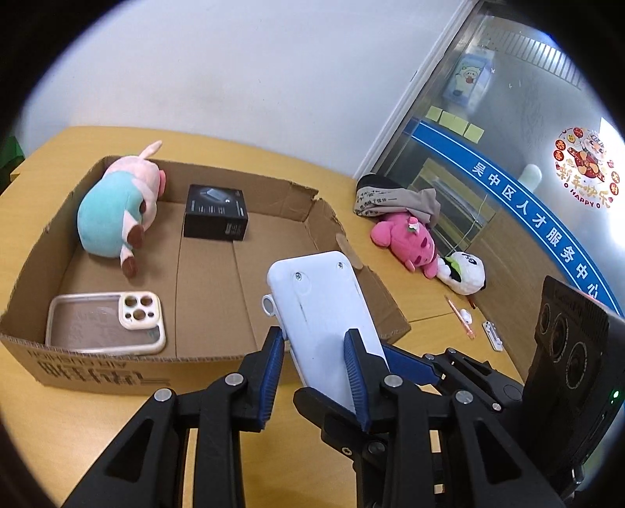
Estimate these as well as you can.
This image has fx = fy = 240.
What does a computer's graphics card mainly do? A graphics card mainly handles the calculations needed to draw images and video on the screen.
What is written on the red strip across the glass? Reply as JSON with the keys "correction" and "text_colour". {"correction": "The strip across the glass is blue, not red, and it carries Chinese characters.", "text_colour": "white"}
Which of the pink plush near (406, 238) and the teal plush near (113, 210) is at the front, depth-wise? The teal plush.
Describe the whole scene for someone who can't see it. A robot with black gripper arms is working at a light wooden table, holding up a white object. A cardboard tray on the table holds a plush toy, a small dark package and a phone case, and more soft toys lie to the right. Behind them are a plain pale wall and a glass panel with a sign across it.
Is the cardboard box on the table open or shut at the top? Open at the top
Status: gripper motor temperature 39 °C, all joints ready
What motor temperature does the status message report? The status message reports a gripper motor temperature of 39 °C.
